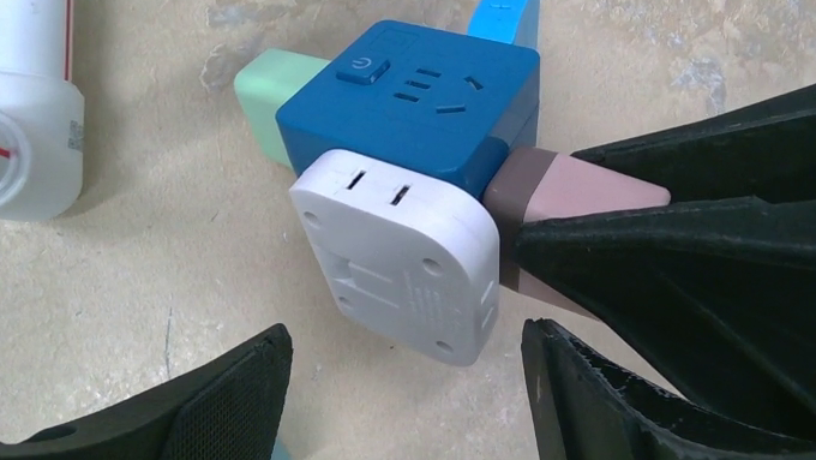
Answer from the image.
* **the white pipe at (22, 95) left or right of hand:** left
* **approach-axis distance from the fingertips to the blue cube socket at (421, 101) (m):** 0.04
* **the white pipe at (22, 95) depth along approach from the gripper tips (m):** 0.07
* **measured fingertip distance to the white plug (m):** 0.04
